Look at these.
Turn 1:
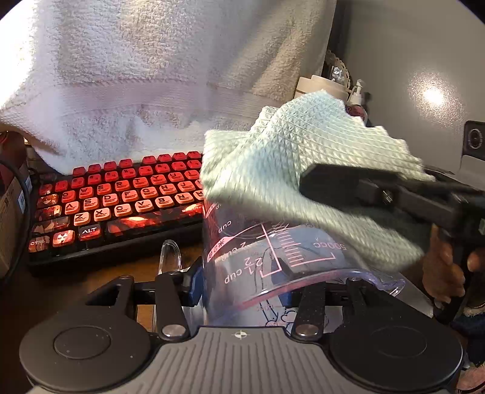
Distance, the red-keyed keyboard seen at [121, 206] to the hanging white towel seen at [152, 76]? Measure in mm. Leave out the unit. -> 159
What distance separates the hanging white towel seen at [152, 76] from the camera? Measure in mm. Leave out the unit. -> 214
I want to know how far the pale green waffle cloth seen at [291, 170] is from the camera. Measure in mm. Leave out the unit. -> 101
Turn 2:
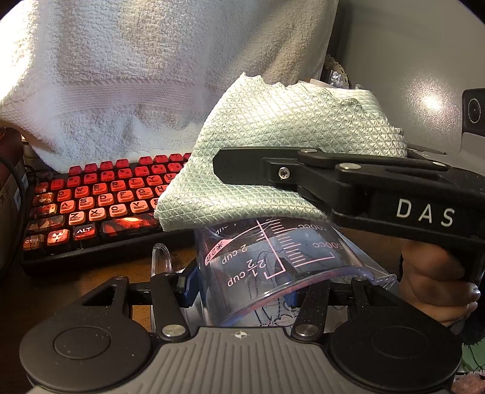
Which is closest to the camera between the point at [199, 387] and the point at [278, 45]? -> point at [199, 387]
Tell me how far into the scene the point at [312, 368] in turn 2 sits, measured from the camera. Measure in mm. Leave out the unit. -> 45
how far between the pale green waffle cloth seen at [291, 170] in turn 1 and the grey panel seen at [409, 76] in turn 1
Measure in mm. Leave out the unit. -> 494
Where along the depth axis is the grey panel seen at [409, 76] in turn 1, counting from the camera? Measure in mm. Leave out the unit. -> 321
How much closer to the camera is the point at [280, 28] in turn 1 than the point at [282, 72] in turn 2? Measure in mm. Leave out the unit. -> 69
